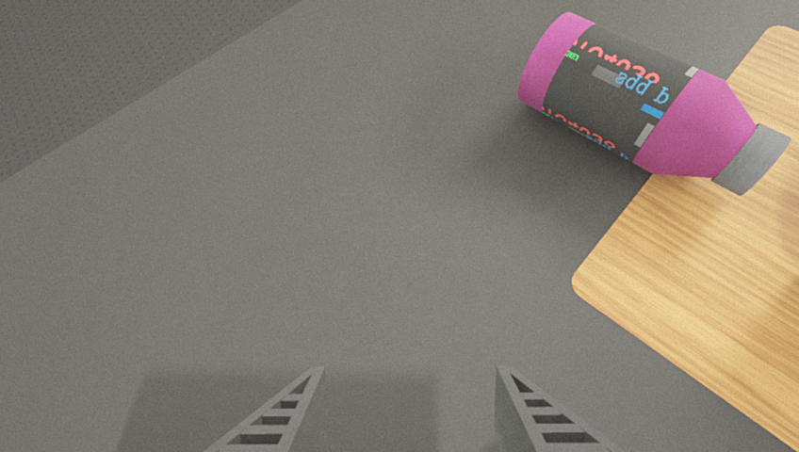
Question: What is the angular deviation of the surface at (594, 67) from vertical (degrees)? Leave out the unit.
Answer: 63

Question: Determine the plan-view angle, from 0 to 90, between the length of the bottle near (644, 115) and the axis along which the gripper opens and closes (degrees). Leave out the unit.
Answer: 42

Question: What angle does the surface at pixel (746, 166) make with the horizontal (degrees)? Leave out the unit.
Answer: 51

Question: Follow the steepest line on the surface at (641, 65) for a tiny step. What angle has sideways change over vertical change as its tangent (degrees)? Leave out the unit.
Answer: 87

